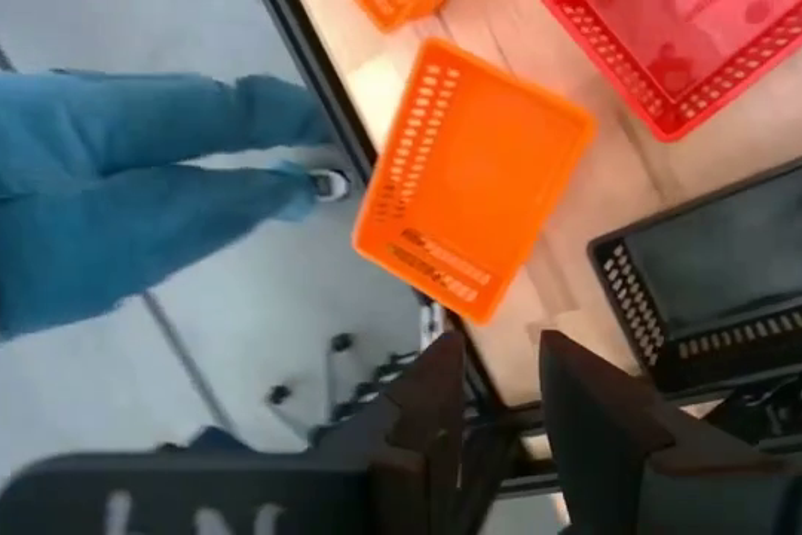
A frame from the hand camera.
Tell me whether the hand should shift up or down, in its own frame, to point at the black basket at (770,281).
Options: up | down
down

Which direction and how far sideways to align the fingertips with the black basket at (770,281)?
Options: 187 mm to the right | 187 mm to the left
187 mm to the right

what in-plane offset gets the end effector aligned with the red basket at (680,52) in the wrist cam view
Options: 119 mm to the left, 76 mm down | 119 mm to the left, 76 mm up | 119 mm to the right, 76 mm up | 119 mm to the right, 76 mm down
119 mm to the right, 76 mm up

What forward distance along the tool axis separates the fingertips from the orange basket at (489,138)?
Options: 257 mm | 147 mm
257 mm

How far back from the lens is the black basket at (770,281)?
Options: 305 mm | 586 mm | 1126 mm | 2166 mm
305 mm

